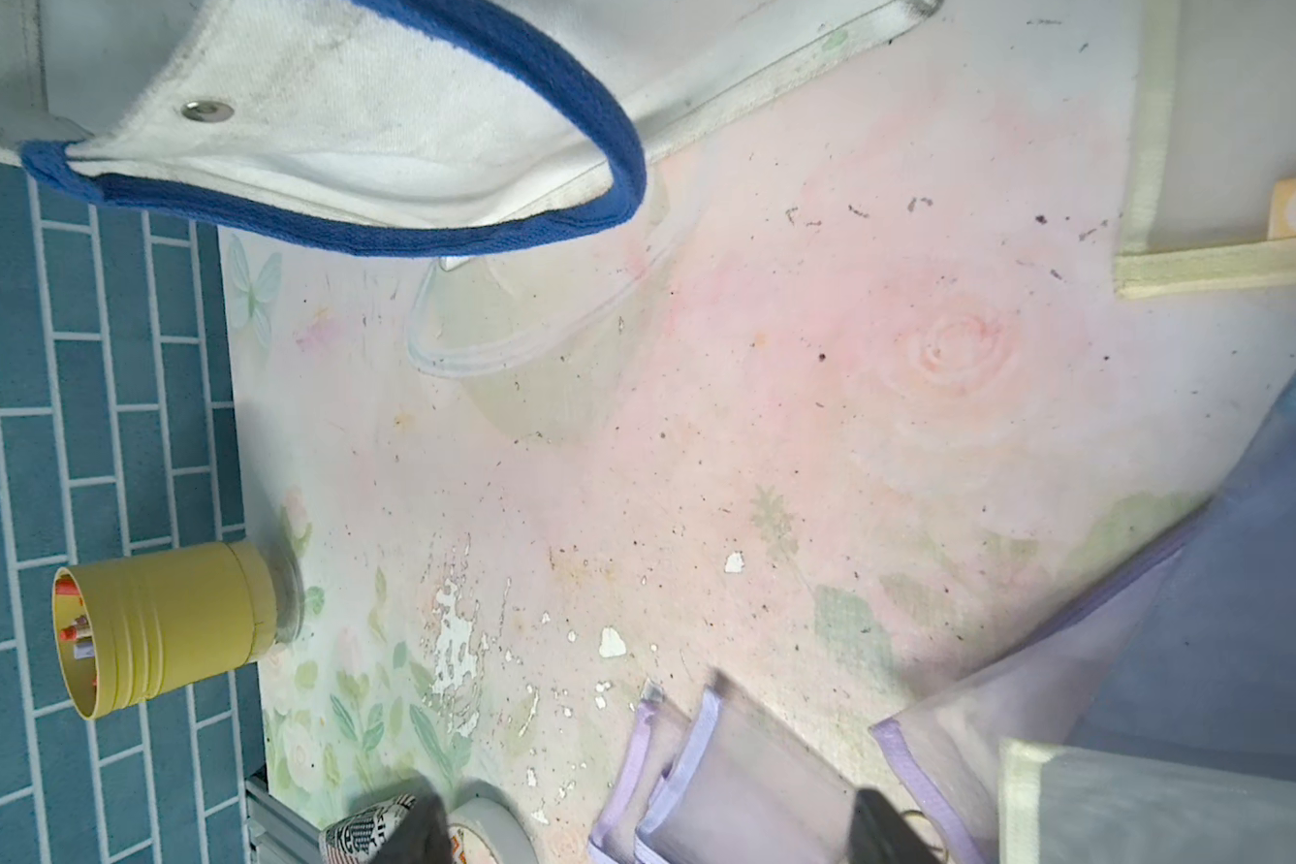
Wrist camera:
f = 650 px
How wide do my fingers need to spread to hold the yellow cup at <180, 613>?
Approximately 10.5 centimeters
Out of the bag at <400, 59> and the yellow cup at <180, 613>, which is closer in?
The bag
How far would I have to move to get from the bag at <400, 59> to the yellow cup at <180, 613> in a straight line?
Approximately 51.6 centimeters
